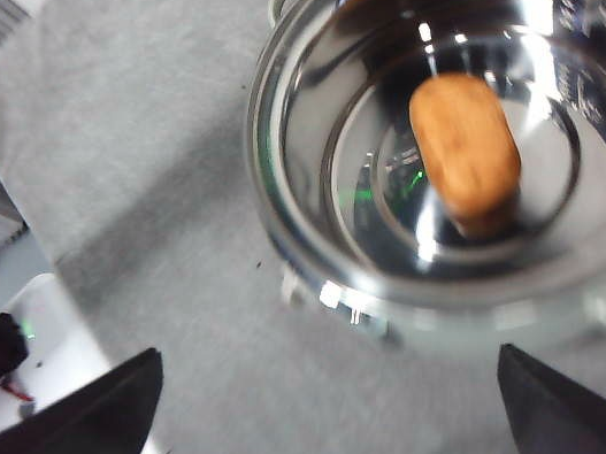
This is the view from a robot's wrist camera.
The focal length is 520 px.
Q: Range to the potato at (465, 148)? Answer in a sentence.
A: The potato at (465, 148) sits 0.288 meters from the camera.
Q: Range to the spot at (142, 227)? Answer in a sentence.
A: The spot at (142, 227) sits 0.489 meters from the camera.
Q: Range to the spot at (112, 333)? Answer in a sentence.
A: The spot at (112, 333) sits 0.461 meters from the camera.
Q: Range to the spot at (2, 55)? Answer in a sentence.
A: The spot at (2, 55) sits 0.663 meters from the camera.
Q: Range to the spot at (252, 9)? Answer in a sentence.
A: The spot at (252, 9) sits 0.529 meters from the camera.
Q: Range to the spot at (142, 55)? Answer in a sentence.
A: The spot at (142, 55) sits 0.567 meters from the camera.
